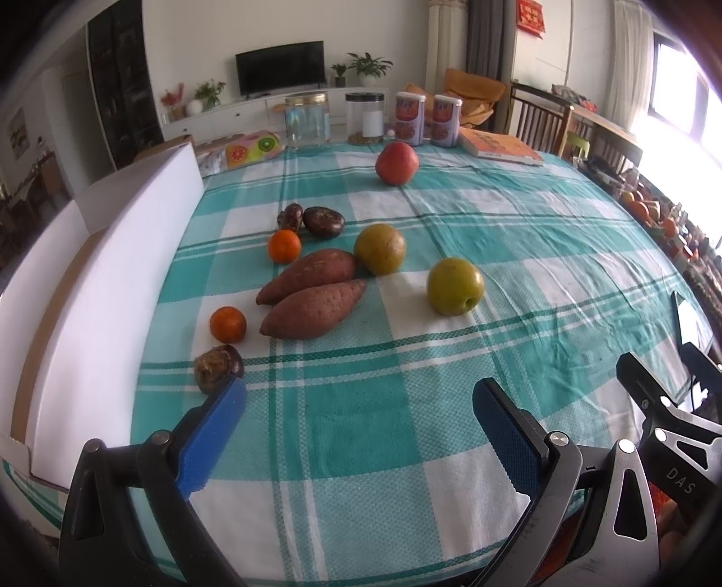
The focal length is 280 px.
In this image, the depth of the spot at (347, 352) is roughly 218 mm.
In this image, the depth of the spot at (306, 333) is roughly 208 mm.
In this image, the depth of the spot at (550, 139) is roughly 1503 mm.
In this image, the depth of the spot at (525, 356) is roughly 205 mm.
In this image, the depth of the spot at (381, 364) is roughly 210 mm.
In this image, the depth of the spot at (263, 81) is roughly 2009 mm.
